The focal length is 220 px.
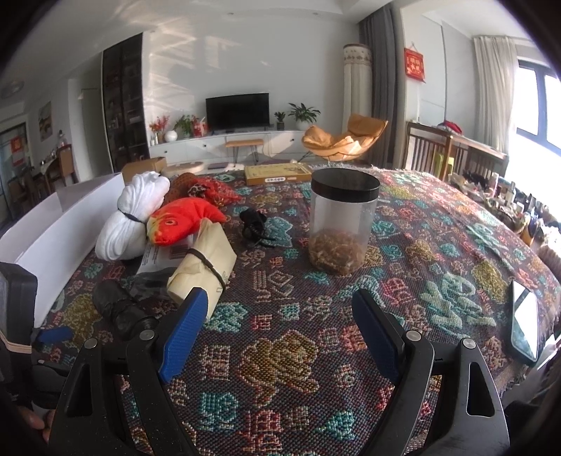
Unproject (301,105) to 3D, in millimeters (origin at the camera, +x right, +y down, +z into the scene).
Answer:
(318, -1728, 2563)

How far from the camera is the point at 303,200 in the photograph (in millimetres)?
465

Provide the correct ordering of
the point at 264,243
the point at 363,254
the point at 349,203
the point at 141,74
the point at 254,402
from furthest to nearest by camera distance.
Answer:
the point at 141,74, the point at 264,243, the point at 363,254, the point at 349,203, the point at 254,402

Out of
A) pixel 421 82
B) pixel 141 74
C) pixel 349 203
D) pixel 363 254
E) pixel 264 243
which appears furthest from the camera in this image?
pixel 141 74

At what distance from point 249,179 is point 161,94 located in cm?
300.7

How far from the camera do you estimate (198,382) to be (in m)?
0.151

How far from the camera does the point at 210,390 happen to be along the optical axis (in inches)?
5.70

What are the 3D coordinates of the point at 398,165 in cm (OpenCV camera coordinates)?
(147.6, -82.8, 226.8)

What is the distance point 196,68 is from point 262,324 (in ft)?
10.773

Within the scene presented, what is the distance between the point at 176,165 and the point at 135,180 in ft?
9.370

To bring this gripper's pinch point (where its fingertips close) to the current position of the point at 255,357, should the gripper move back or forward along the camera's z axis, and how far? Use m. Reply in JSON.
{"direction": "forward", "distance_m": 0.048}

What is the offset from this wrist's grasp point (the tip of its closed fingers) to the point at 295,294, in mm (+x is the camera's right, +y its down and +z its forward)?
(20, 35, 116)

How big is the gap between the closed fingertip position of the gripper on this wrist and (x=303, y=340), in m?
0.096

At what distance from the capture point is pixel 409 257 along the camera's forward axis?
0.942ft

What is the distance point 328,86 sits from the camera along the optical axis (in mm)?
2428

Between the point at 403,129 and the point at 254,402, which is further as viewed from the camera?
the point at 403,129

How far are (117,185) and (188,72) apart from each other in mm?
2913

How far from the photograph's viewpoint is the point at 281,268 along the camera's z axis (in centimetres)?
28.5

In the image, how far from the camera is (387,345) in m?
0.067

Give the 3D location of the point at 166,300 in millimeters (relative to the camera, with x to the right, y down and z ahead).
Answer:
(-138, 84, 233)

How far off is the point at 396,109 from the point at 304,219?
8.327 feet

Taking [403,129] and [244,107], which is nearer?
[403,129]

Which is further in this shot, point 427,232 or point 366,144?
point 366,144

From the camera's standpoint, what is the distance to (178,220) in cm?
24.1

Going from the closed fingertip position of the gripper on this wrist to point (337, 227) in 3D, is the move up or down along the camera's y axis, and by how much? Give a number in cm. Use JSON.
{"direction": "up", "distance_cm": 4.2}

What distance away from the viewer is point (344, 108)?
251.9 cm

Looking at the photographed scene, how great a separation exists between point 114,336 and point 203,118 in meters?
3.047
